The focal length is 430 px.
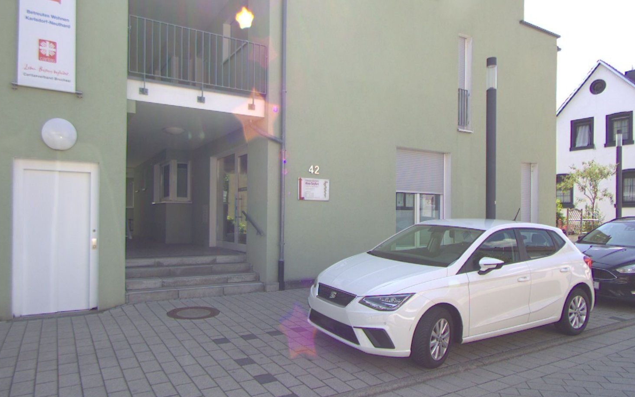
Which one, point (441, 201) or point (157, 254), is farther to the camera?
point (441, 201)

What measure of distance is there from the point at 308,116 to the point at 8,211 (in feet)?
17.5

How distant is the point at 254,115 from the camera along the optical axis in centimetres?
809

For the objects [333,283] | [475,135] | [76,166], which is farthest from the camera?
[475,135]

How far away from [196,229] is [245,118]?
442cm

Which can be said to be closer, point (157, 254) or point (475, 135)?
point (157, 254)

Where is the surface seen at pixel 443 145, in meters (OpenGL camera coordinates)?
(3.07, 1.24, -10.69)

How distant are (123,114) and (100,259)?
7.59 feet

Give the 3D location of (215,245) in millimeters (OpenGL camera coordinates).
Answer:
(-2659, -1172, -10811)

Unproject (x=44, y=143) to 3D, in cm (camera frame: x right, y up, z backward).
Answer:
(-402, 79, -608)

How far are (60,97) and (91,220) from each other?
1.85m

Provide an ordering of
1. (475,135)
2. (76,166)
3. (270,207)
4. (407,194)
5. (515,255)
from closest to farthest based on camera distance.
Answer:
(515,255)
(76,166)
(270,207)
(407,194)
(475,135)

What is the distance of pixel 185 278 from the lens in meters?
7.46

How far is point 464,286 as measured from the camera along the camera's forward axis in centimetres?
456

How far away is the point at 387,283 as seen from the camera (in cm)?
433

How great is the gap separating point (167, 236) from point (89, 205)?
5.48m

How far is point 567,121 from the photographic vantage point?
2460cm

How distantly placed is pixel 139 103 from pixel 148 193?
7.24 metres

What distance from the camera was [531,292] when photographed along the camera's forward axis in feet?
17.0

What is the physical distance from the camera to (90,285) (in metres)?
6.48

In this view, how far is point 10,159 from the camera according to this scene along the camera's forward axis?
19.6 ft

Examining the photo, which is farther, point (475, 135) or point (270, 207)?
point (475, 135)

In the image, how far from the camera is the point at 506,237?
17.1ft
